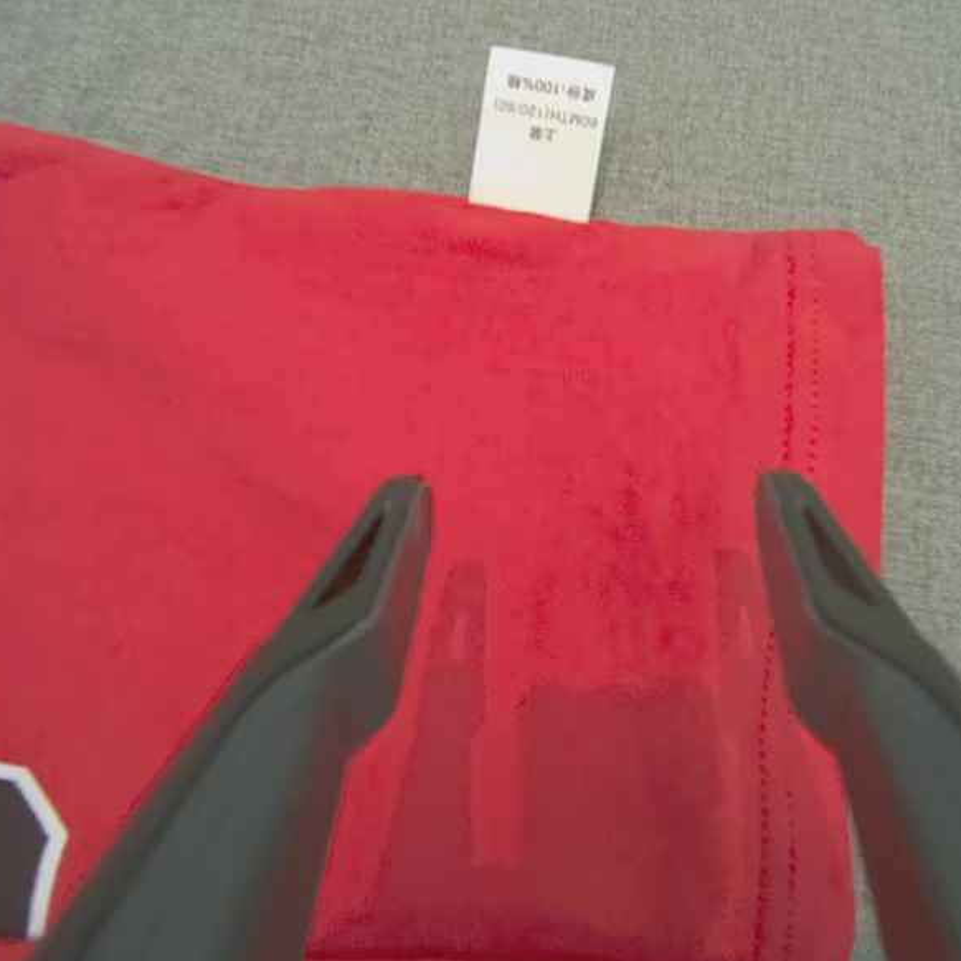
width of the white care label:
2.5 centimetres
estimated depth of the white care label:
16.5 centimetres
